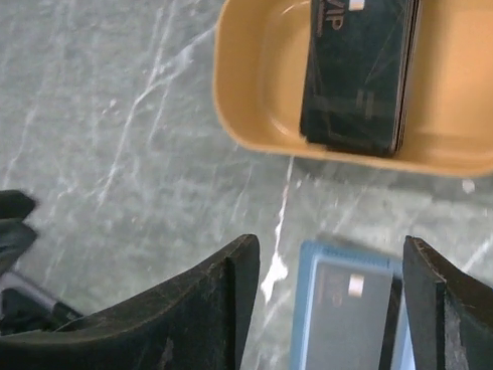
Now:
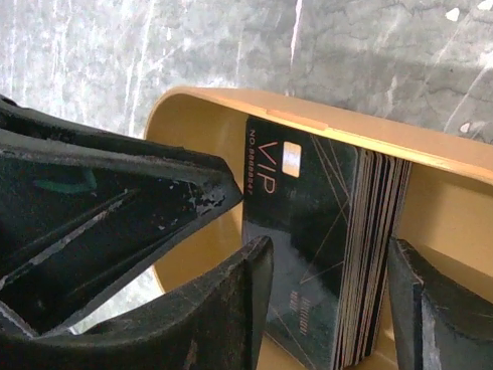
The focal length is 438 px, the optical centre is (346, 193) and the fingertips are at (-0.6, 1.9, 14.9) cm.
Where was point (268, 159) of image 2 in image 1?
[335, 5]
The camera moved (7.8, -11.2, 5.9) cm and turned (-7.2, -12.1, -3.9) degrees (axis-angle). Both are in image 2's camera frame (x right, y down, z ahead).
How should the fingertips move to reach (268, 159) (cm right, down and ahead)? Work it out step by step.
Match in image 1: (335, 5)
Lens distortion: small
Without the rotation = (335, 5) rotated by (7.2, 12.1, 3.9) degrees = (447, -66)
Shift in y = -66 - 159 = -225 px
Pixels from centre = -66 - 193 = -259 px
Depth = (focal length * move down - pixels from centre * move ahead) / shift = (438 * (-11.2) - (-259) * 5.9) / (-225) = (-4905.6 - (-1528.1)) / (-225) = -3377.5 / (-225) = 15.0 cm
Right of the camera = (x - centre x) * depth / focal length = (268 - 346) * 15.0 / 438 = -2.7 cm
Down from the camera = (y - centre y) * depth / focal length = (159 - 193) * 15.0 / 438 = -1.2 cm
From the fingertips = (right, down, depth) - fingertips = (-2.7, -1.2, 15.0) - (-0.6, 1.9, 14.9) = (-2.1, -3.1, 0.1) cm
Between the fingers? no
